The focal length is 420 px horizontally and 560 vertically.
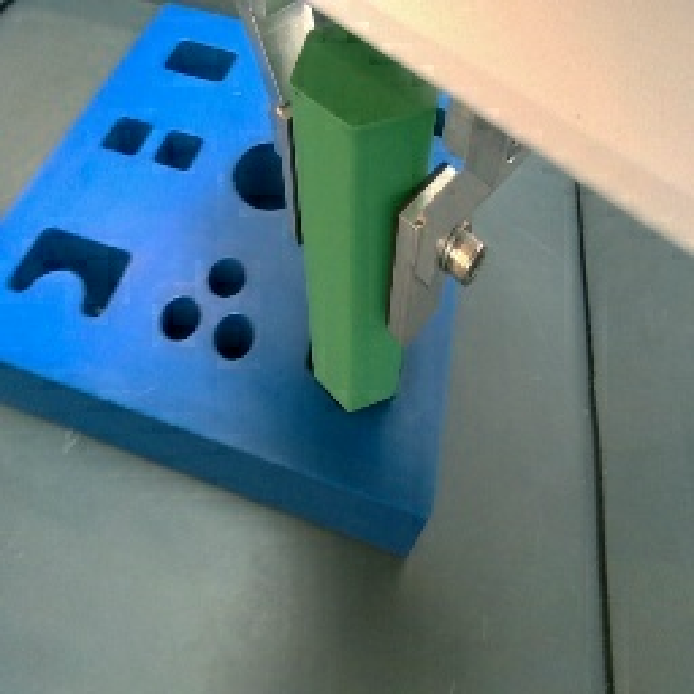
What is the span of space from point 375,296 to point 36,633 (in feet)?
0.605

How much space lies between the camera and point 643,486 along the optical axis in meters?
0.202

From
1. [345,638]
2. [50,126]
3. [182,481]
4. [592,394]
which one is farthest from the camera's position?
[50,126]

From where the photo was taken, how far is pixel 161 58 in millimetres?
276

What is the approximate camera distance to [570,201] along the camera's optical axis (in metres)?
0.312

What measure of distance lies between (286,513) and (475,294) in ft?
0.514

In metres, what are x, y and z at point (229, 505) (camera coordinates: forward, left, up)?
(0.210, 0.055, -0.059)

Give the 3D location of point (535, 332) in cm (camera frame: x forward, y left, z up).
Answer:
(26.2, -12.2, 0.7)

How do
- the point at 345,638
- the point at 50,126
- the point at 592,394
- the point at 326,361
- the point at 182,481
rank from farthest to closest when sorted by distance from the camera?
1. the point at 50,126
2. the point at 592,394
3. the point at 182,481
4. the point at 345,638
5. the point at 326,361

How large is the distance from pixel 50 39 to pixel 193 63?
0.575 feet

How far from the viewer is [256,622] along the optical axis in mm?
189

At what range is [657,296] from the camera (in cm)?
23.4

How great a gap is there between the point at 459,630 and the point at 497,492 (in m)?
0.056

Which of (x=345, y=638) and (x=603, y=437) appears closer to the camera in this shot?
(x=345, y=638)

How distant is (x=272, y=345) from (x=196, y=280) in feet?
0.154

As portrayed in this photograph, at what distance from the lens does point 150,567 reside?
0.196 meters

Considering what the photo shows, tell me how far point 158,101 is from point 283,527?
20.4 centimetres

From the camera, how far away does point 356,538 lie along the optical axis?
0.669ft

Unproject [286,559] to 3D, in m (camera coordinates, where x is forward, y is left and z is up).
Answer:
(0.201, 0.025, -0.076)

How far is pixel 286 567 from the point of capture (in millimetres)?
199

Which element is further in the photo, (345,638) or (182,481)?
(182,481)

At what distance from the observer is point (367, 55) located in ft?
0.353

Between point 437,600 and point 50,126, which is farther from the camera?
point 50,126
